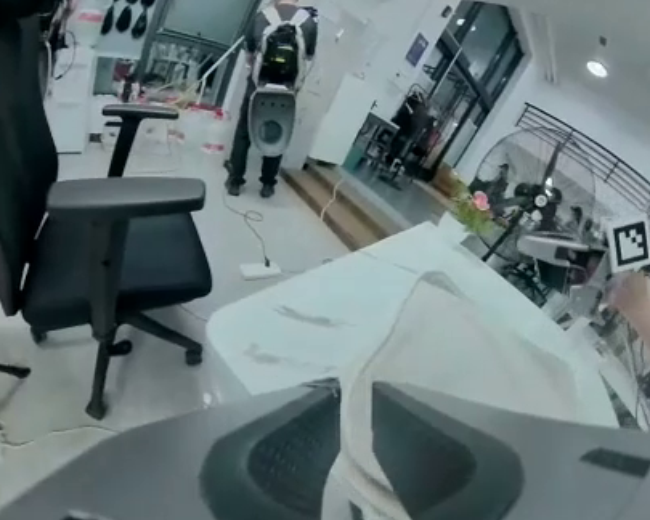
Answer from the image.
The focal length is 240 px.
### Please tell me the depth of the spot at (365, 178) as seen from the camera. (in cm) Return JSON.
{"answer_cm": 303.7}

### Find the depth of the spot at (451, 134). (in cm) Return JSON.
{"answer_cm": 474.1}

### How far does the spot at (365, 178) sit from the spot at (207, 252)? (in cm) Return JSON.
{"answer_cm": 230.7}

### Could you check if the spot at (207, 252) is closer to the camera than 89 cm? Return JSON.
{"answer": false}

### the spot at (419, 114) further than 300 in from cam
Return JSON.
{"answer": false}

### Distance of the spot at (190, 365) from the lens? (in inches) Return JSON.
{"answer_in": 32.4}

